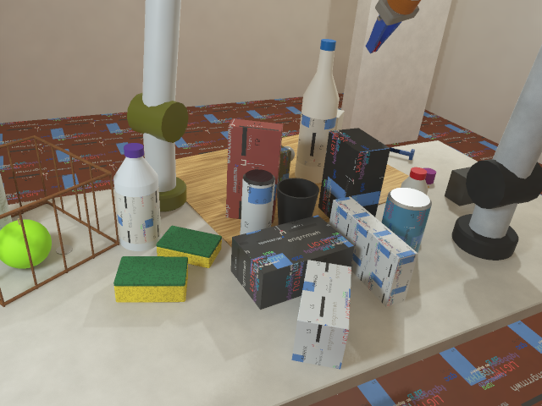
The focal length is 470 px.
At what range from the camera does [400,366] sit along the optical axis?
0.649 meters

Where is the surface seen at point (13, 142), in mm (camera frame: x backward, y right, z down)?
(-804, -440, -104)

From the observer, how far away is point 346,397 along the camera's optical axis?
137.4cm

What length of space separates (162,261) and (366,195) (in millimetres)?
382

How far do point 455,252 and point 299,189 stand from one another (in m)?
0.308

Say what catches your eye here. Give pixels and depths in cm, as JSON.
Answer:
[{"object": "box", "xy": [323, 315], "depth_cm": 59.1}, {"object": "can", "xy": [257, 200], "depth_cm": 76.3}]

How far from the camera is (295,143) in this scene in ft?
4.074

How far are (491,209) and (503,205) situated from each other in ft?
0.086

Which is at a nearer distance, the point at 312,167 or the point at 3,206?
the point at 3,206

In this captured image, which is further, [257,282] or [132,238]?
[132,238]

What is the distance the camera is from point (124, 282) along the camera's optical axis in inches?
26.30

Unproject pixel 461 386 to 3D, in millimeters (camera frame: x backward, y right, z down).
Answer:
(-1436, 583, 562)

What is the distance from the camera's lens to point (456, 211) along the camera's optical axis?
99.2 cm

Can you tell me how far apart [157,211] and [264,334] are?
0.922 feet

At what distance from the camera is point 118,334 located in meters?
0.633

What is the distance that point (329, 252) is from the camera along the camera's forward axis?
0.714 metres

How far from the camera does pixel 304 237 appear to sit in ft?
2.444

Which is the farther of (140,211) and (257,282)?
(140,211)
